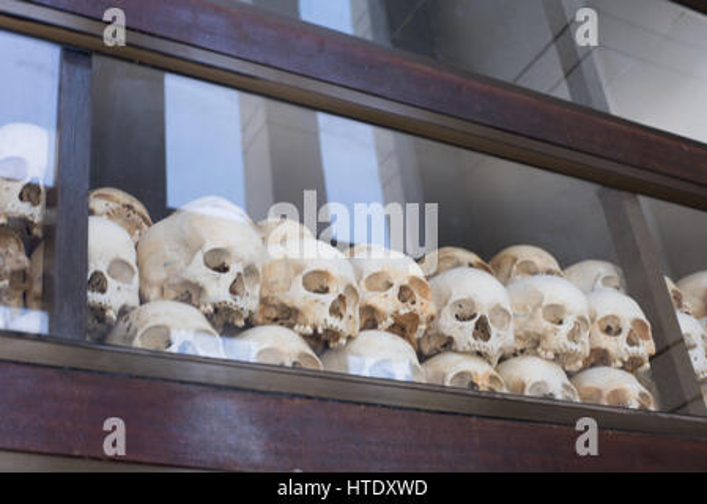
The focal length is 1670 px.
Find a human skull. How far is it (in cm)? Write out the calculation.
Location: (205, 260)
Edges: (148, 229), (259, 292)
Span in pixels = sqrt((259 - 148)**2 + (292 - 229)**2) = 128 px
True span ~ 16.8 cm
Distance = focal length * true span / span in pixels = 1670 * 16.8 / 128 = 219.2 cm
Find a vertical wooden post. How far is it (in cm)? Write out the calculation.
Location: (70, 203)
Edges: (63, 336), (76, 52)
Span in pixels = sqrt((76 - 63)**2 + (336 - 52)**2) = 284 px
True span ~ 34.4 cm
Distance = focal length * true span / span in pixels = 1670 * 34.4 / 284 = 202.3 cm
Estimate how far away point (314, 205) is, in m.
2.333
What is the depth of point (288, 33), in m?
2.346
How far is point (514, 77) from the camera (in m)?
2.612
